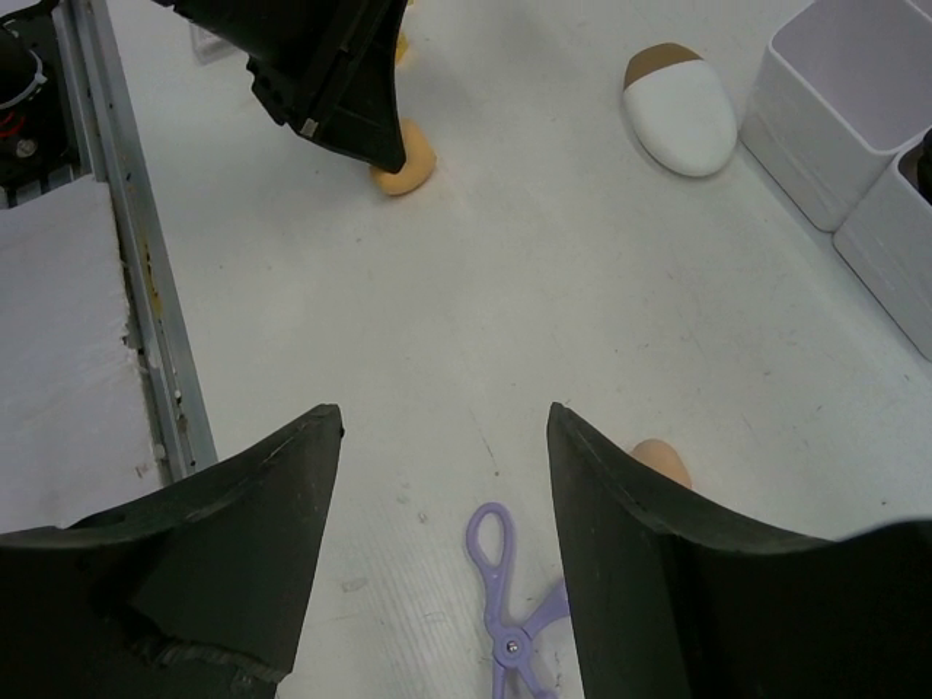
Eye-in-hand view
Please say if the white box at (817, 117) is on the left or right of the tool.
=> right
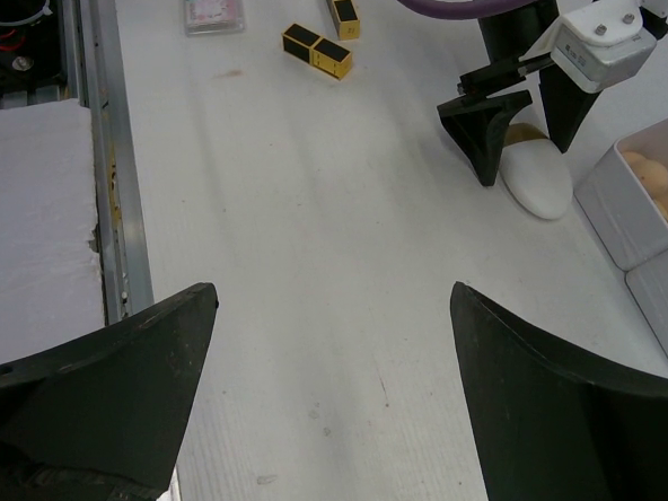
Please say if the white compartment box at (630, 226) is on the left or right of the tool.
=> right
